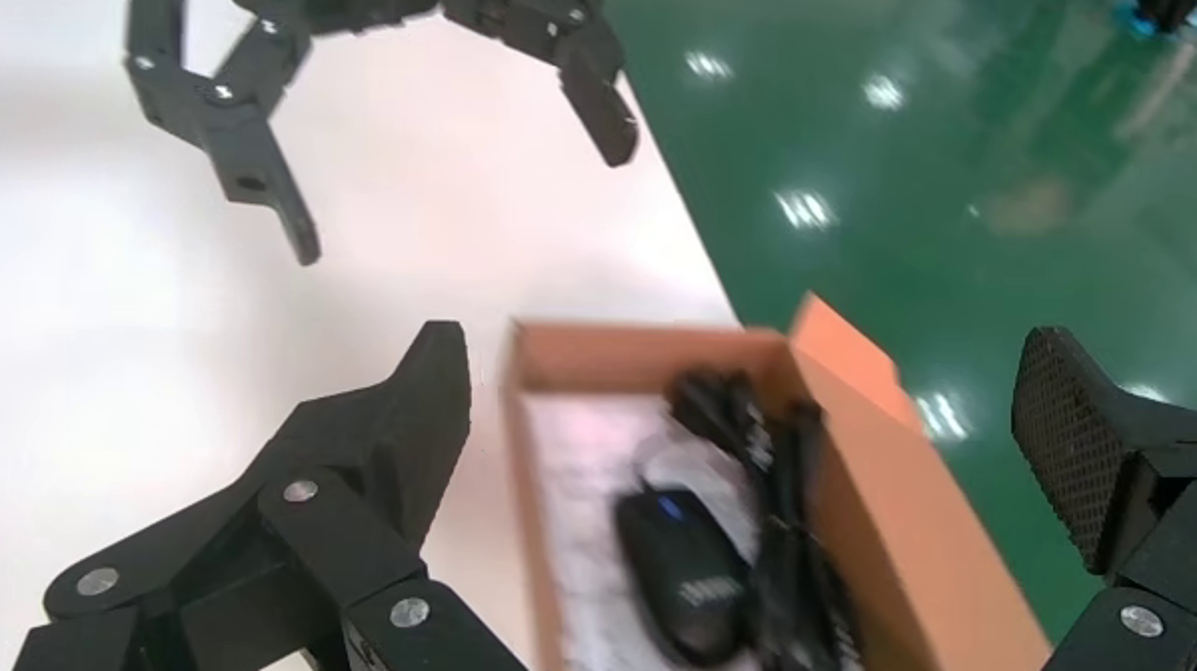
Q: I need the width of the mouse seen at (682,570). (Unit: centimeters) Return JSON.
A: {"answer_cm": 5.6}
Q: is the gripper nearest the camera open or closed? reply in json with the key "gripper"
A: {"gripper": "open"}
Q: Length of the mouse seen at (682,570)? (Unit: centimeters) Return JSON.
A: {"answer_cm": 9.7}
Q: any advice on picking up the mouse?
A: grip it gently by its sides and watch that its cord doesn't snag on the bundled cables next to it.
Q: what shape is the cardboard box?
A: rectangular with an open top
